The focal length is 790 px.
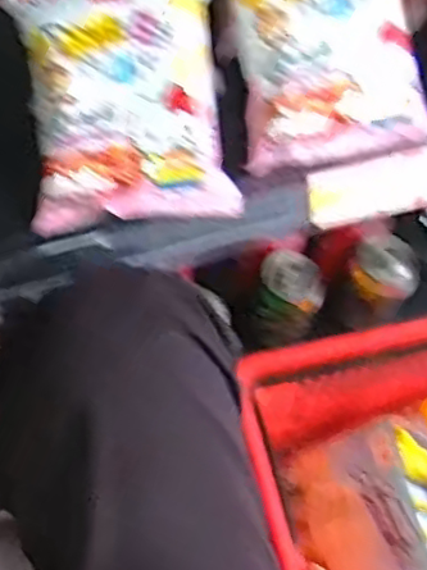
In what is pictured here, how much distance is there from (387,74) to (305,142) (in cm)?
7.1

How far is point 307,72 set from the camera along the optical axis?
0.560 meters

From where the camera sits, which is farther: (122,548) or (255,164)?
(255,164)

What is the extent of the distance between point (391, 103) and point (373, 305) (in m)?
0.280

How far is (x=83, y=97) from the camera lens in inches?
20.83

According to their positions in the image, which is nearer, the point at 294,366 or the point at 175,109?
the point at 175,109

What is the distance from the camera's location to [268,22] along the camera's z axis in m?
0.554

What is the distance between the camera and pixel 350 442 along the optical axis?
77.1 cm

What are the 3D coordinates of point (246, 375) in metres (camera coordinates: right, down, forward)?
(0.029, 0.081, 0.699)

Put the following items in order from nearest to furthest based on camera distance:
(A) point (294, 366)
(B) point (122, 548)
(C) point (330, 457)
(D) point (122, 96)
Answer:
(B) point (122, 548) → (D) point (122, 96) → (A) point (294, 366) → (C) point (330, 457)

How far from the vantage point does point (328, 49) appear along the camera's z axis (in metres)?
0.562

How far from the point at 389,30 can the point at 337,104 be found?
0.193 ft

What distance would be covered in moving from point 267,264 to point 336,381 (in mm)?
139

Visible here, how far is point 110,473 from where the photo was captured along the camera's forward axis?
1.345ft

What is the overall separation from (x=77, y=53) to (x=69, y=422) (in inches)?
10.00

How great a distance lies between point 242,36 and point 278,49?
0.029 meters

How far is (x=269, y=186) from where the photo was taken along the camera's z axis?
0.582 m

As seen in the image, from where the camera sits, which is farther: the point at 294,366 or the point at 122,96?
the point at 294,366

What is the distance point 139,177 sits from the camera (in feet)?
1.754

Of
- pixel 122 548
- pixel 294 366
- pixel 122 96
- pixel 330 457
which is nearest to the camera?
pixel 122 548

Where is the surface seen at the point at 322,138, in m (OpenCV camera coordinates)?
(0.075, -0.101, 0.574)

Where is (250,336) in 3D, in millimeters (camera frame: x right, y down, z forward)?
(39, 56, 847)

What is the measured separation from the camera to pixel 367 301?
810 mm
